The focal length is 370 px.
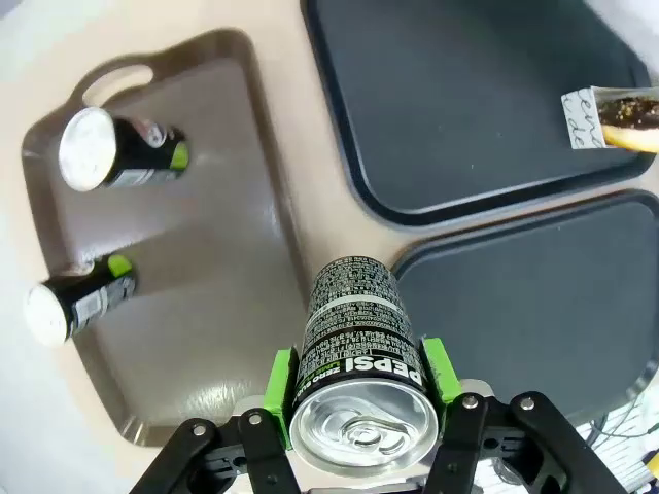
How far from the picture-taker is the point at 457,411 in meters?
0.104

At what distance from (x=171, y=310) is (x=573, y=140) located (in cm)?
42.3

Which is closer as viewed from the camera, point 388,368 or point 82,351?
point 388,368

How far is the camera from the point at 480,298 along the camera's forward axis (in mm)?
330

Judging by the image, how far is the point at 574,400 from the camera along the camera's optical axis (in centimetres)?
34.8

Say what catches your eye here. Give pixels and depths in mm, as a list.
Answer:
- Pepsi can (355, 329): 144 mm

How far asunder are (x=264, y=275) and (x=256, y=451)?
246 mm

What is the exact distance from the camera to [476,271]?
12.78 inches

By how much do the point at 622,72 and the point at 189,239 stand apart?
18.56 inches

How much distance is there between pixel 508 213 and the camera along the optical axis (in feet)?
1.026

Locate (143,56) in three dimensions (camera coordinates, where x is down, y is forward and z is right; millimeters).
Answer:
(-173, 269, -164)

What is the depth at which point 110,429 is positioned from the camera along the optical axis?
407 mm

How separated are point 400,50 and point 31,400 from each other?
68.4 cm

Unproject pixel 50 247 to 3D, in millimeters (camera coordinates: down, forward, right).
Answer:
(-5, 329, -304)

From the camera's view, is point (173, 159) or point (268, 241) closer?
point (173, 159)

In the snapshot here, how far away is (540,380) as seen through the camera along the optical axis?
1.133 ft

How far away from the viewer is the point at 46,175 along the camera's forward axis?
12.76 inches

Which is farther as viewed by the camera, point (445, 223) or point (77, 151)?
point (445, 223)
